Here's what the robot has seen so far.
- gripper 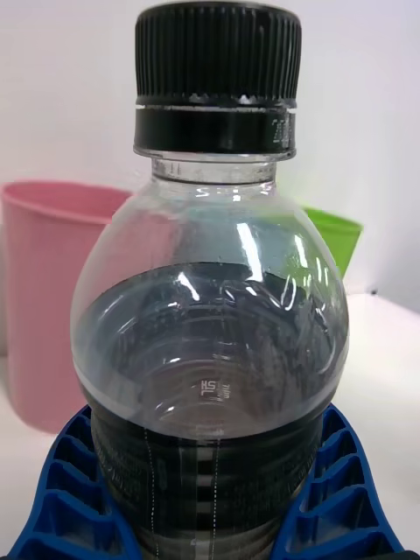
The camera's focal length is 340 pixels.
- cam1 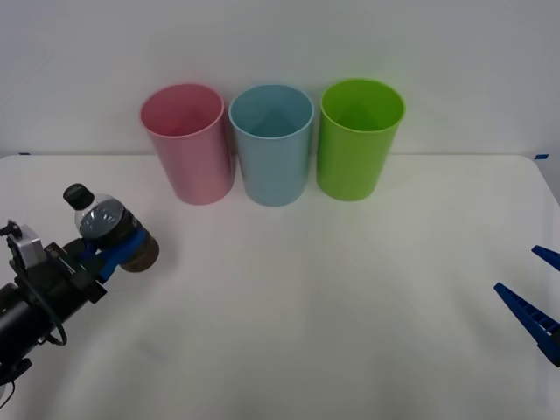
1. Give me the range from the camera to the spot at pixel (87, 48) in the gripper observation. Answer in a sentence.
I'd estimate 13.8 inches.
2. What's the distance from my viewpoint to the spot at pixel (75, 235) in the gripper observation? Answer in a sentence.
The spot at pixel (75, 235) in the gripper observation sits about 10.3 inches away.
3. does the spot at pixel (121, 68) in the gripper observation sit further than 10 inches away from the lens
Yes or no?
Yes.
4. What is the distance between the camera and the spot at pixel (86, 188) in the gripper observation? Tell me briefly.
About 15.2 inches.
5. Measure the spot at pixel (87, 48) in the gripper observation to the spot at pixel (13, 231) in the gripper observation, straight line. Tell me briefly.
8.5 inches
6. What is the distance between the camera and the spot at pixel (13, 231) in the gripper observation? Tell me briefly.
Maybe 10.7 inches.
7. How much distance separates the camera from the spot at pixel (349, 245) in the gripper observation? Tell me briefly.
Somewhere near 19.9 inches.
